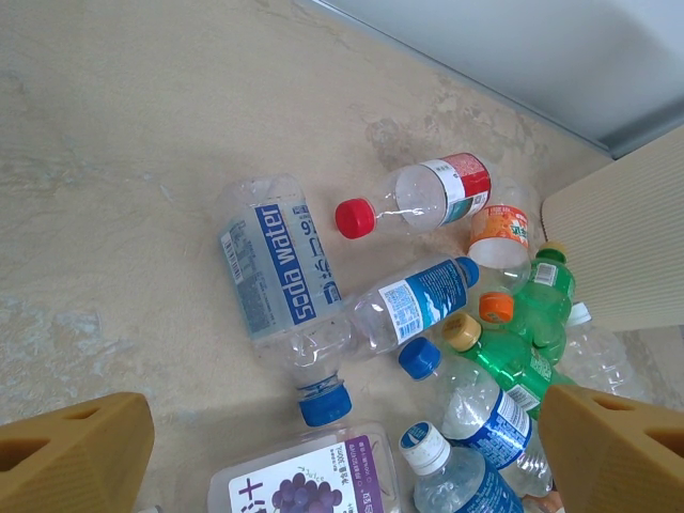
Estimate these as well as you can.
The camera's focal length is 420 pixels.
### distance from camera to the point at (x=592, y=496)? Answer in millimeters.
75 millimeters

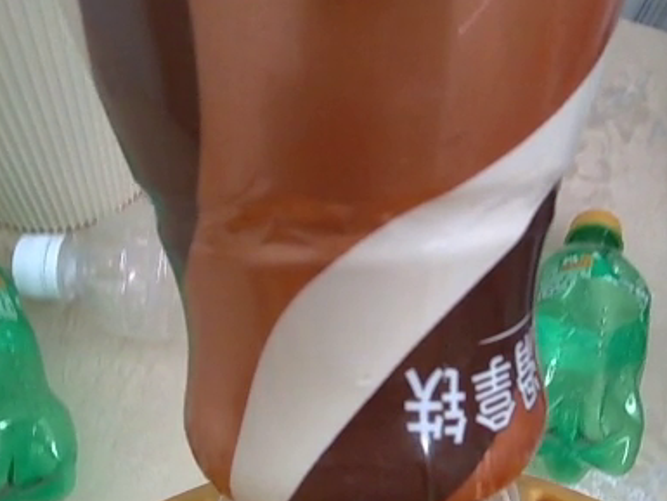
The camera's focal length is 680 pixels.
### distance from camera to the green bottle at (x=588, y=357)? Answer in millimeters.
302 millimeters

